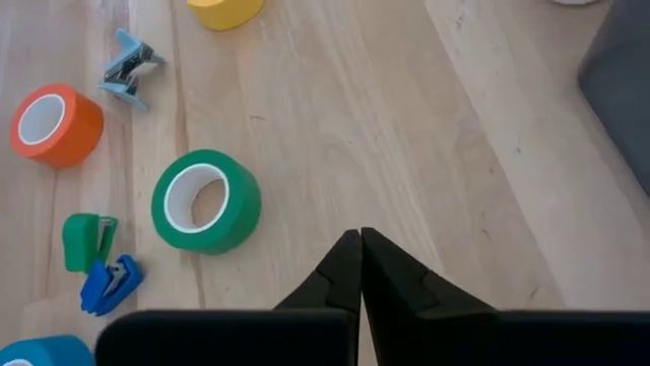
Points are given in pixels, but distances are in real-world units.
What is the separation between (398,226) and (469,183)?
0.151ft

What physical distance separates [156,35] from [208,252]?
0.202 meters

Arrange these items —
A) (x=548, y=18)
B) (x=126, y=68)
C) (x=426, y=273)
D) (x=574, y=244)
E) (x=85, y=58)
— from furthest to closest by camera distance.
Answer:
(x=85, y=58), (x=126, y=68), (x=548, y=18), (x=574, y=244), (x=426, y=273)

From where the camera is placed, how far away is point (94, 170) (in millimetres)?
251

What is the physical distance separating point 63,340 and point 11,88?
250 millimetres

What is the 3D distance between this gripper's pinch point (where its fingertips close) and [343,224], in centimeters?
8.3

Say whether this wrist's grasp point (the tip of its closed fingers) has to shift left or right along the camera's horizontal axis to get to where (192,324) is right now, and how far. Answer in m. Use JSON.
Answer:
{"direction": "left", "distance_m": 0.025}

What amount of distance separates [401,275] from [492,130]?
0.150 metres

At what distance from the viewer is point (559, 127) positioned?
17.9 cm

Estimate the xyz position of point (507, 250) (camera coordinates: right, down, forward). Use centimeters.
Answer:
(9.3, 3.3, 16.7)

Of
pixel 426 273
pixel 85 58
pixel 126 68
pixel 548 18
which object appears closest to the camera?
pixel 426 273

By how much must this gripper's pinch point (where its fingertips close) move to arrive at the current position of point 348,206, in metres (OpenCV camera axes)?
(0.003, -0.006, 0.085)

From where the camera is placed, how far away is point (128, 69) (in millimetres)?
253

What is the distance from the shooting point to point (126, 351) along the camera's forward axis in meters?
0.036

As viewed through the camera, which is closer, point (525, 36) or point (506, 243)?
point (506, 243)

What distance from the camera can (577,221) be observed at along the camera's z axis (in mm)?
164

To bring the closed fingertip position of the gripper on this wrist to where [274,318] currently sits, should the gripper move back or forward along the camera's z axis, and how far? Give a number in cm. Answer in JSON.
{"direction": "back", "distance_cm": 7.5}

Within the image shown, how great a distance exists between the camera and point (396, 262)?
3.05 inches

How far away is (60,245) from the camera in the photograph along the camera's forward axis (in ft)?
0.779

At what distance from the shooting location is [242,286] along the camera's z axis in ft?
0.641

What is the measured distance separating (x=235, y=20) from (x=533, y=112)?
0.716 feet

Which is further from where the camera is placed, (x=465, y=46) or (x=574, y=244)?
(x=465, y=46)

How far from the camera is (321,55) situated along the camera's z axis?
23.2 cm

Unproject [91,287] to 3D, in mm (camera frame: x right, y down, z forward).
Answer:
(-142, 62, 197)

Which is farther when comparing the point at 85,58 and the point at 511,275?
the point at 85,58

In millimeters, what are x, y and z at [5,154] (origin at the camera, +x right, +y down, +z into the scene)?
(-276, -27, 281)

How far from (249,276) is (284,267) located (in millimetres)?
23
